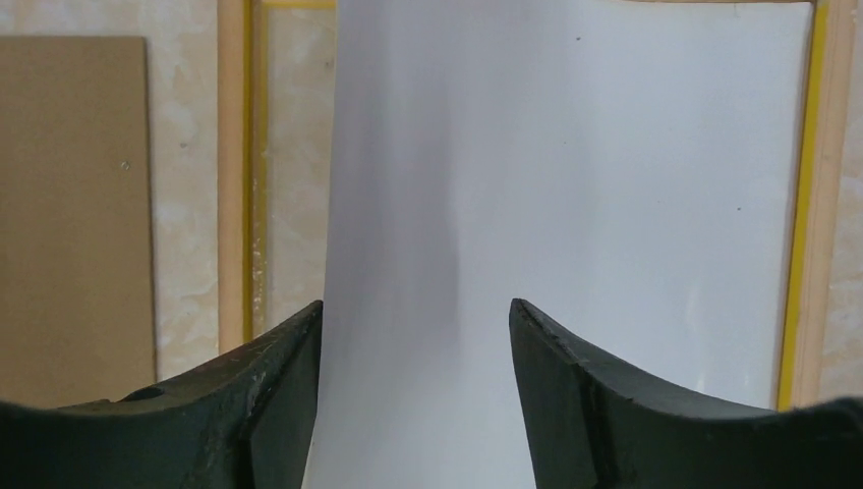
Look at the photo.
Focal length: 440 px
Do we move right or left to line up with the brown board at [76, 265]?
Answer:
left
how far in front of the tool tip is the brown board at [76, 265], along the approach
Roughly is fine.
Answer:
8 cm
